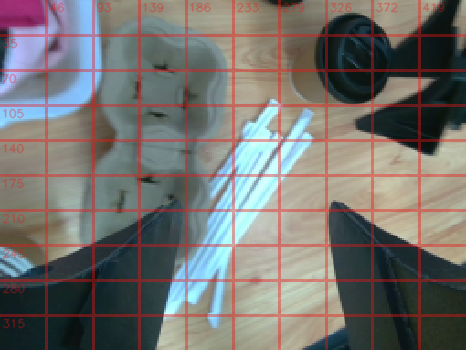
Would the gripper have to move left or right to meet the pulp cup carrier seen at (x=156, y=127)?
Left.
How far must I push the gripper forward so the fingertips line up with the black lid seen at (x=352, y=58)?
Roughly 20.4 cm ahead of the tips.
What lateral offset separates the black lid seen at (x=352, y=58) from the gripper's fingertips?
Something like 9.0 cm right.
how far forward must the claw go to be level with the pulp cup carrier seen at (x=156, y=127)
The pulp cup carrier seen at (x=156, y=127): 13.0 cm.
